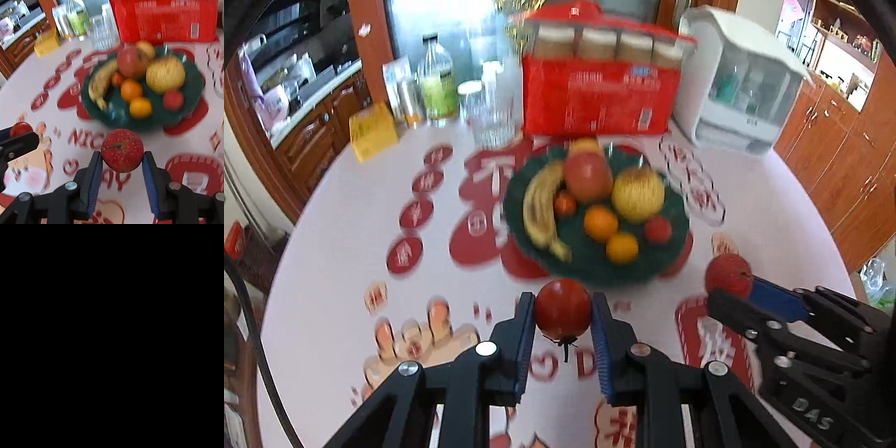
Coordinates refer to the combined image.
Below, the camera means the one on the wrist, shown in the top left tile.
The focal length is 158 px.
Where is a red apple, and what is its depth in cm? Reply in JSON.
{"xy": [122, 150], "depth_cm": 11.2}
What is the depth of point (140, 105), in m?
0.243
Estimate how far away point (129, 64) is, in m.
0.270
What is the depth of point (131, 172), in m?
0.213
